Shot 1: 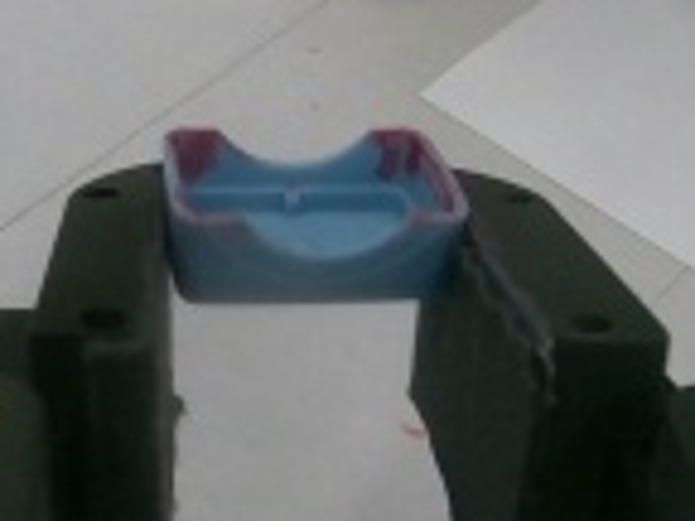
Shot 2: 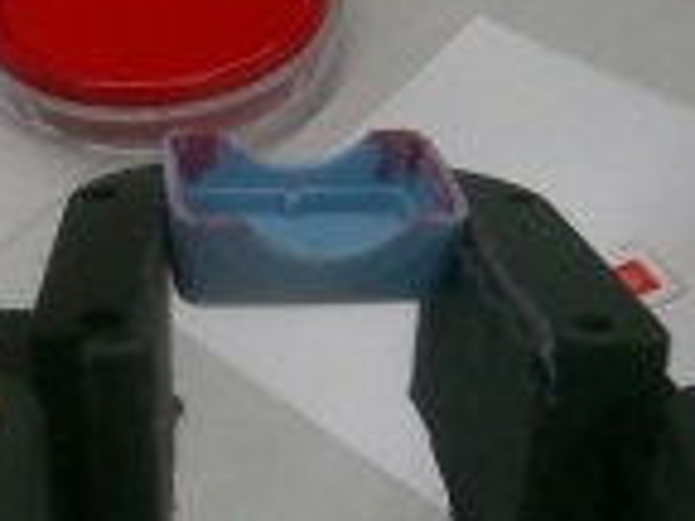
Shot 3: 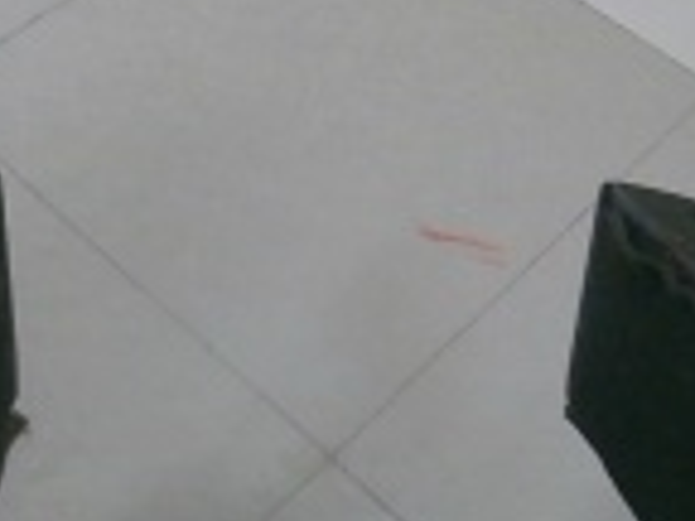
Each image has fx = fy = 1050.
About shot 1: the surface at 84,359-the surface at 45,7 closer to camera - The surface at 84,359
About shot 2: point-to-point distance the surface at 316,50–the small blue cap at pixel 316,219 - 5 in
